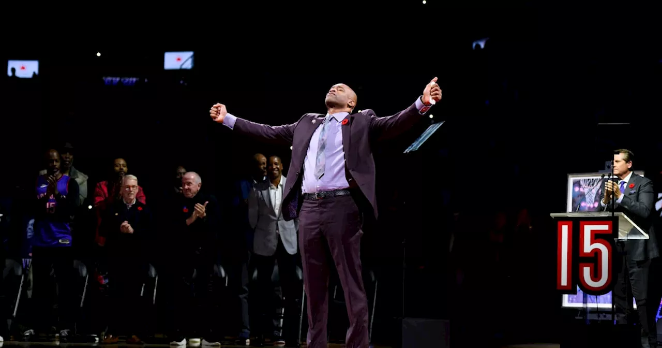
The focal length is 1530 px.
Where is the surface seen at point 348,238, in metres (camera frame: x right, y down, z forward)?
(0.10, 0.35, 8.42)

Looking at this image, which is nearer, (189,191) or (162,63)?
(189,191)

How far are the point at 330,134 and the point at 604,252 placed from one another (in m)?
2.44

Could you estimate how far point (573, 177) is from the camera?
1387 centimetres

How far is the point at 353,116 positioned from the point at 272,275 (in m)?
5.96

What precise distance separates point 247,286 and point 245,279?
0.22ft

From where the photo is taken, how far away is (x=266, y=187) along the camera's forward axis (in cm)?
1470

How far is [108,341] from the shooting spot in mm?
13984

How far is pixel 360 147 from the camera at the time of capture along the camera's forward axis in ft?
28.5

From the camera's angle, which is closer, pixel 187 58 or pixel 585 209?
pixel 585 209

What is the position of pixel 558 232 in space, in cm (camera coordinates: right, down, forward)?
(160, 41, 1074)

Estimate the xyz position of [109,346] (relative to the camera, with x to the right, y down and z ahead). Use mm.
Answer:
(-1908, 1489, 13211)

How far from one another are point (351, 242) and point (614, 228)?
2556 mm

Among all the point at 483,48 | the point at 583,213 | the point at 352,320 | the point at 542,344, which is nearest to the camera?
the point at 352,320

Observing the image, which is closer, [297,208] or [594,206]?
[297,208]

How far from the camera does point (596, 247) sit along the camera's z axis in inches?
406

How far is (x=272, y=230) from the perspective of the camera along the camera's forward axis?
1448 centimetres

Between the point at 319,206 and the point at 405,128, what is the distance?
0.65 metres

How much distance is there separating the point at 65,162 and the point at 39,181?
1.64 ft

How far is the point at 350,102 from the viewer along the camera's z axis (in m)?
9.08

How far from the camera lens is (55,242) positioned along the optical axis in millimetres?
14352

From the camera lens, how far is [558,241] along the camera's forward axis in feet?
35.1

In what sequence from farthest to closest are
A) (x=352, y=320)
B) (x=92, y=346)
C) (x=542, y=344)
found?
(x=542, y=344)
(x=92, y=346)
(x=352, y=320)
